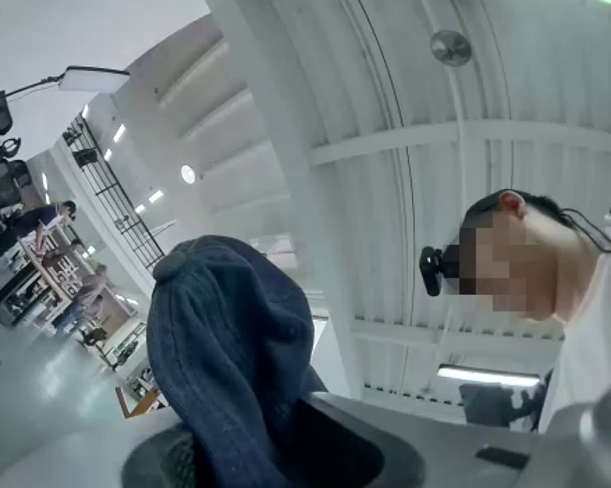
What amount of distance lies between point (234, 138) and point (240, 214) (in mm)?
2346

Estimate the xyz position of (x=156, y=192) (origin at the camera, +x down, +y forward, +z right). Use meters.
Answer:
(-1.976, 6.158, -4.926)

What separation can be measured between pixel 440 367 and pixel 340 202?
2120 mm

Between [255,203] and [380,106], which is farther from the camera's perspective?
[255,203]

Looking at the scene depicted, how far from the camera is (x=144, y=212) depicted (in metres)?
5.74

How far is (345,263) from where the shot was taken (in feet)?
7.25

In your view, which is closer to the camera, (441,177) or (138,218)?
(441,177)

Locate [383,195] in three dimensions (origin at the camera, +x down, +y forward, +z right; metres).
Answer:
(-0.410, 1.756, 0.641)

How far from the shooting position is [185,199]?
253.64 inches

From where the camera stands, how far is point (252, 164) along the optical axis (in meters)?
5.77

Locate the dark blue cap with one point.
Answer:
(231, 363)

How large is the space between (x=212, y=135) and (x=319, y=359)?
277.27 inches

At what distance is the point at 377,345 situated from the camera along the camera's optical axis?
273.3 centimetres

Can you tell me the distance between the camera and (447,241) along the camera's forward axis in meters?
1.72

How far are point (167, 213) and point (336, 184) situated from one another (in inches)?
260.94

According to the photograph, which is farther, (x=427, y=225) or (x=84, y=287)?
(x=84, y=287)

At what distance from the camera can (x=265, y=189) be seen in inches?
237.80

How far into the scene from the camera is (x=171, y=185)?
609.1 cm
